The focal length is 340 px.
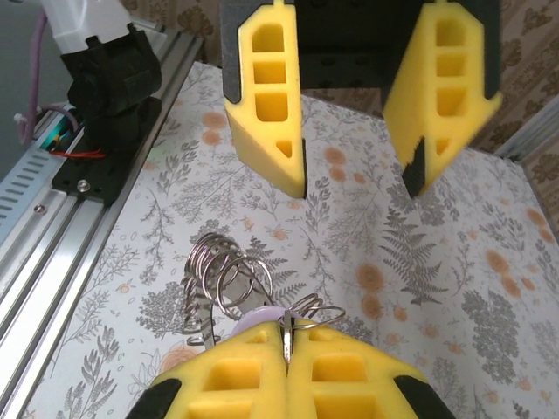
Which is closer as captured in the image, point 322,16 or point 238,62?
point 238,62

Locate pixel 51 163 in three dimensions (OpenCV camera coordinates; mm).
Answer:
(-280, -56, 411)

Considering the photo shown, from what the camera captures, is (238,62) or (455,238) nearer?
(238,62)

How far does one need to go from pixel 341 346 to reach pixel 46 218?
0.401 metres

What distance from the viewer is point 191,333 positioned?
332mm

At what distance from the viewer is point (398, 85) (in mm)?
141

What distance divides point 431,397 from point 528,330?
541 mm

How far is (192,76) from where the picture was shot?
585mm

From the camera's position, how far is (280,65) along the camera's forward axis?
0.115 meters

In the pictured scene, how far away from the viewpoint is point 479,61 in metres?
0.113

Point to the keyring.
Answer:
(218, 278)

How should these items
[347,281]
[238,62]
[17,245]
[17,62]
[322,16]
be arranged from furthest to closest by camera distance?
[17,62] → [347,281] → [17,245] → [322,16] → [238,62]

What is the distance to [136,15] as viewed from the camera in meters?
0.636

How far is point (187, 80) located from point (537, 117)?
2.360 ft

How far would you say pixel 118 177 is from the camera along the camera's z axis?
0.415 meters

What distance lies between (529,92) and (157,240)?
760mm

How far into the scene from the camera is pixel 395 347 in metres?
0.399

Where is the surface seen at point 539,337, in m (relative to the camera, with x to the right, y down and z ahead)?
(0.358, 0.178, 0.469)
